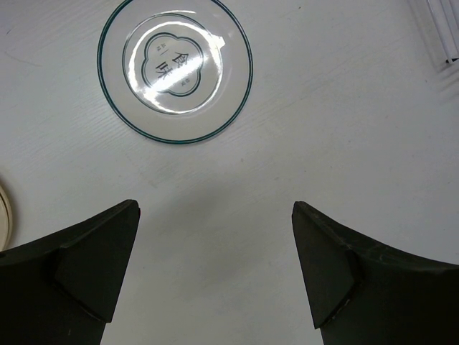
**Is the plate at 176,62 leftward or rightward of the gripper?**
Left.

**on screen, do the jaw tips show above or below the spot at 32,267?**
Above.

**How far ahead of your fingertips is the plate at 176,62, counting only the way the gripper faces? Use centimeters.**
~24.2 centimeters.

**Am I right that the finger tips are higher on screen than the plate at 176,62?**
No.

